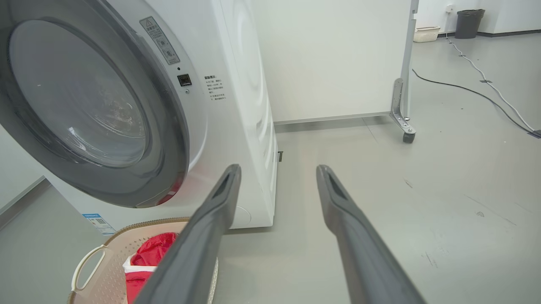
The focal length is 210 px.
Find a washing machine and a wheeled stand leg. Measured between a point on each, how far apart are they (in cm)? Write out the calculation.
Washing machine: at (89, 121), depth ≈ 47.4 cm
Wheeled stand leg: at (408, 137), depth ≈ 84.2 cm
Gap across the image ≈ 98.7 cm
Depth gap = 84.2 - 47.4 = 36.8 cm
Distance = √(gap across the image² + depth gap²) = √(98.7² + 36.8²) = 105.3 cm
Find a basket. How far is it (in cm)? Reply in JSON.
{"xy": [102, 290], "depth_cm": 45.0}
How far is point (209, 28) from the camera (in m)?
0.314
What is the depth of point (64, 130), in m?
0.457
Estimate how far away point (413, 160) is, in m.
0.766
